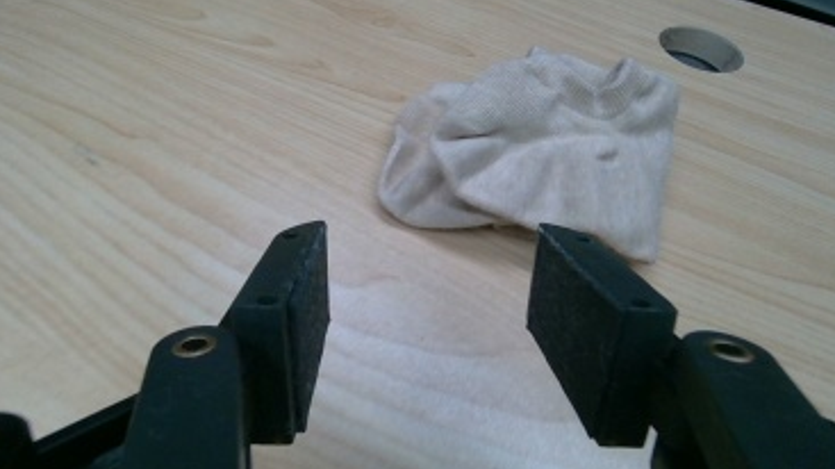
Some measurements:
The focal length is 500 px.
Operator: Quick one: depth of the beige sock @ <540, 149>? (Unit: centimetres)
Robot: 18.9
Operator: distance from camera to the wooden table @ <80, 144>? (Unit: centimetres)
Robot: 21.6
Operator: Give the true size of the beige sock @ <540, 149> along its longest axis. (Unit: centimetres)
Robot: 11.4
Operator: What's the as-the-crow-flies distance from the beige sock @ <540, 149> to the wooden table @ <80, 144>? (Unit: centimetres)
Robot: 19.6
